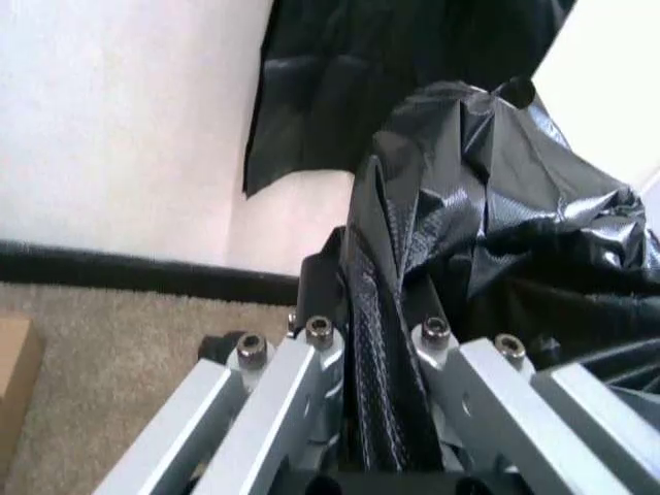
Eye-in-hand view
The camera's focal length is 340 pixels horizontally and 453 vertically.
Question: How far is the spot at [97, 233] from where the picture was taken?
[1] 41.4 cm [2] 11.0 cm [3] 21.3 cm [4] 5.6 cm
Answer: 1

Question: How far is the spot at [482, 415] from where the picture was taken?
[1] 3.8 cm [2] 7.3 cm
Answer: 2

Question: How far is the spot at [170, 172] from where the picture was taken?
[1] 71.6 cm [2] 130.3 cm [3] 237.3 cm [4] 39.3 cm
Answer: 4

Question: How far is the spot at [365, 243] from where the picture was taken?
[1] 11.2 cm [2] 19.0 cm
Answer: 1

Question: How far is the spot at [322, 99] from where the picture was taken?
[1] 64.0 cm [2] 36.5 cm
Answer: 2

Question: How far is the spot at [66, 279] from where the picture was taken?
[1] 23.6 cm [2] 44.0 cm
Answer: 2

